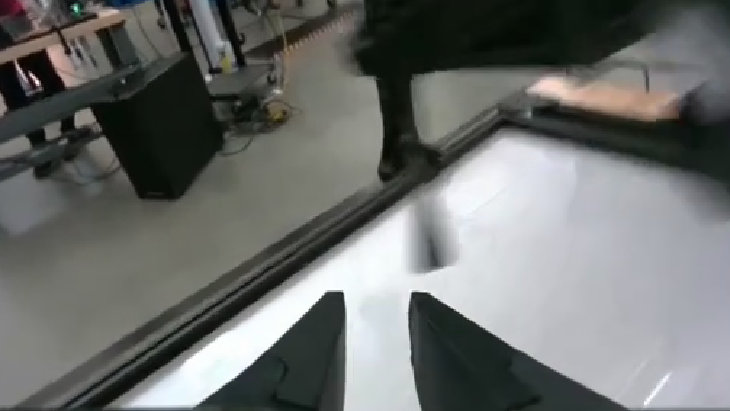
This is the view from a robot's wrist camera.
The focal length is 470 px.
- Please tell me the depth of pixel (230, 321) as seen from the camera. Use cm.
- 47.2 centimeters.
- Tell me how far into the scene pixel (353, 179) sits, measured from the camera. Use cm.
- 226.1 centimeters.
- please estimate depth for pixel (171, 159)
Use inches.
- 92.6 inches.
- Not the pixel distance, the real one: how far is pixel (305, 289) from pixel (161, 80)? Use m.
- 2.175 meters.
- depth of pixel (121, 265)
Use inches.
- 79.2 inches.
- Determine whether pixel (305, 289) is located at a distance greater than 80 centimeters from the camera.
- No.
